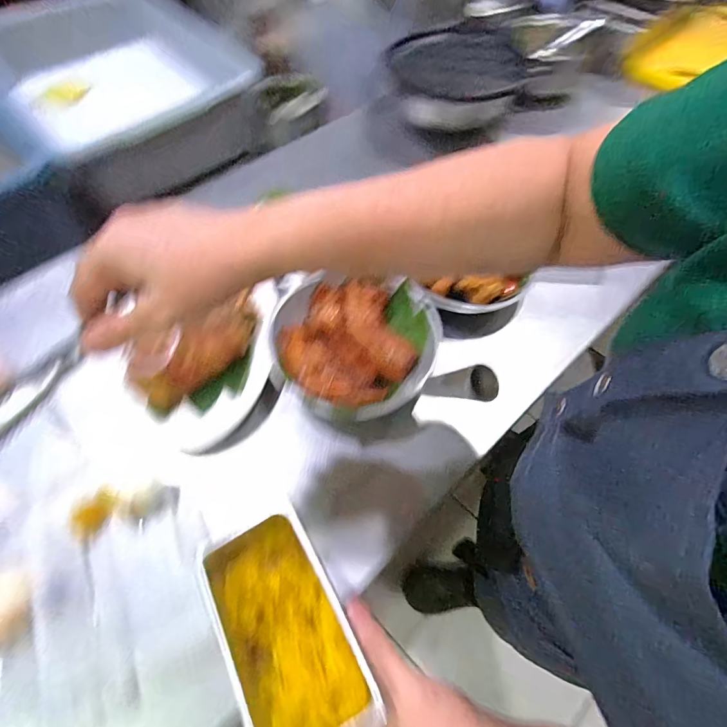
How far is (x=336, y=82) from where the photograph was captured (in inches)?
33.95

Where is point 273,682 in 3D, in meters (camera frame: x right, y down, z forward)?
(-0.059, 0.208, 0.269)

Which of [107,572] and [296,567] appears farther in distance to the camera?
[107,572]

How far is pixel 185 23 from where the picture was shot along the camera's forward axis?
2.989 feet

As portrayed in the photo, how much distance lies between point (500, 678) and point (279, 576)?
1.26 m

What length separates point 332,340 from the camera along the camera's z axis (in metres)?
0.51

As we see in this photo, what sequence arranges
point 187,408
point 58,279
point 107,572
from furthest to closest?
point 58,279 > point 187,408 > point 107,572

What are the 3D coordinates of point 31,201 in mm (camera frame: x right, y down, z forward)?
(-484, -236, 605)

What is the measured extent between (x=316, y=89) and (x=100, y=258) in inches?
31.67

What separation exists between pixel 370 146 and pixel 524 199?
26.91 inches

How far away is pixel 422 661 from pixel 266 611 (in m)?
1.19

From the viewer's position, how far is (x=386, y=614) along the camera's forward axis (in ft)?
3.95

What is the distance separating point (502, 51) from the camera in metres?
0.79

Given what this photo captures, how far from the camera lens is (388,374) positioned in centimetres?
49.9

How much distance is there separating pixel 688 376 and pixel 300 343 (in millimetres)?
386

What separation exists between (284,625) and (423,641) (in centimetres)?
115.0

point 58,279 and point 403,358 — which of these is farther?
point 58,279

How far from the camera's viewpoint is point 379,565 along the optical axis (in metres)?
0.42

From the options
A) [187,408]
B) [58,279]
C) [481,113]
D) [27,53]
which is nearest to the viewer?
[187,408]

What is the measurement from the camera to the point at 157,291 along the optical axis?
0.753 feet

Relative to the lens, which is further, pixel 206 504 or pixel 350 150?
pixel 350 150

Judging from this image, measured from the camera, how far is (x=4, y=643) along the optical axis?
373 mm

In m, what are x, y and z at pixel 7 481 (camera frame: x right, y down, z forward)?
(-0.388, 0.128, 0.451)
